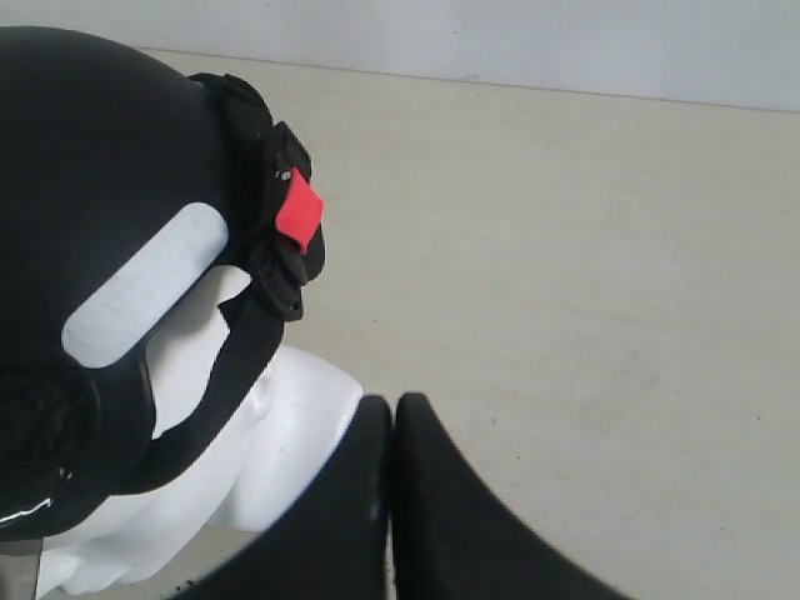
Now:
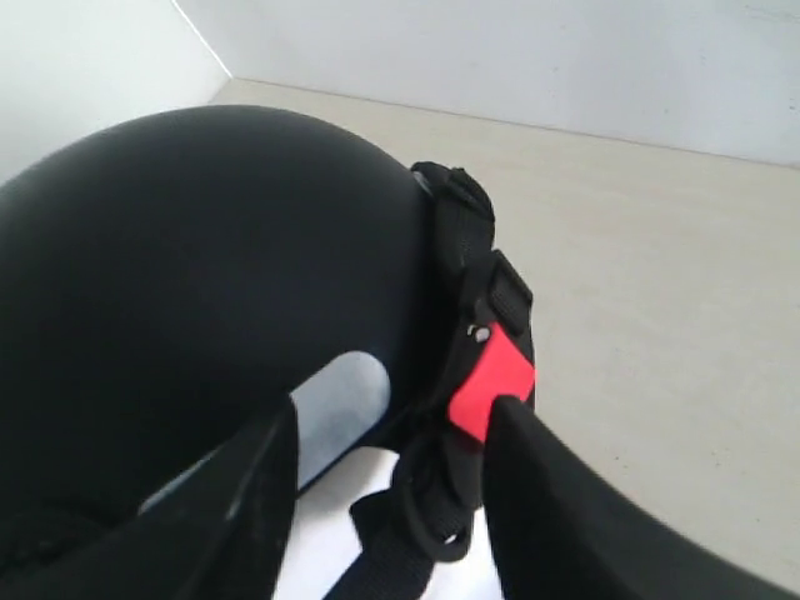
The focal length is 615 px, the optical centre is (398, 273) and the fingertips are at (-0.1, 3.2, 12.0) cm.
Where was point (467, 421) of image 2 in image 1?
[289, 230]
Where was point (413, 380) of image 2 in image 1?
[241, 219]
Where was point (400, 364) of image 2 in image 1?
[229, 210]
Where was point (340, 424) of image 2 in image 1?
[199, 250]
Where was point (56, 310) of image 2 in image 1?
out of view
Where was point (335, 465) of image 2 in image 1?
[201, 280]
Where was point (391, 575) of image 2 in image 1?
[260, 333]
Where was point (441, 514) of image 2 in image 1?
[284, 290]
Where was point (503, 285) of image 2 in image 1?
[291, 146]
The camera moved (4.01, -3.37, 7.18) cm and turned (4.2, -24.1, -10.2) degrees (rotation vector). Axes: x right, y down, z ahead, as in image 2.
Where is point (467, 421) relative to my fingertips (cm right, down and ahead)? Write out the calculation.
Same point in image 1: (289, 230)
Lens distortion: small
Without the rotation = (289, 230) rotated by (-4.2, 24.1, 10.2) degrees = (556, 280)
Shift in y = 280 - 421 = -141 px
Pixels from centre = 280 - 273 = 7 px
Depth = (focal length * move down - pixels from centre * move ahead) / shift = (615 * (-3.37) - 7 * 7.18) / (-141) = (-2072.55 - 50.26) / (-141) = -2122.81 / (-141) = 15.1 cm
Right of the camera = (x - centre x) * depth / focal length = (467 - 398) * 15.1 / 615 = 1.7 cm
Down from the camera = (y - centre y) * depth / focal length = (421 - 273) * 15.1 / 615 = 3.6 cm
Offset = (right, down, depth) - fingertips = (1.7, 3.6, 15.1) - (-0.1, 3.2, 12.0) = (1.8, 0.4, 3.1) cm
Between the fingers? no
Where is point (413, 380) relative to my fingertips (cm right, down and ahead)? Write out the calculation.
Same point in image 1: (241, 219)
Lens distortion: small
Without the rotation = (241, 219) rotated by (-4.2, 24.1, 10.2) degrees = (511, 262)
Shift in y = 262 - 380 = -118 px
Pixels from centre = 262 - 273 = -11 px
Depth = (focal length * move down - pixels from centre * move ahead) / shift = (615 * (-3.37) - (-11) * 7.18) / (-118) = (-2072.55 - (-78.98)) / (-118) = -1993.57 / (-118) = 16.9 cm
Right of the camera = (x - centre x) * depth / focal length = (413 - 398) * 16.9 / 615 = 0.4 cm
Down from the camera = (y - centre y) * depth / focal length = (380 - 273) * 16.9 / 615 = 2.9 cm
Offset = (right, down, depth) - fingertips = (0.4, 2.9, 16.9) - (-0.1, 3.2, 12.0) = (0.5, -0.3, 4.9) cm
Between the fingers? no
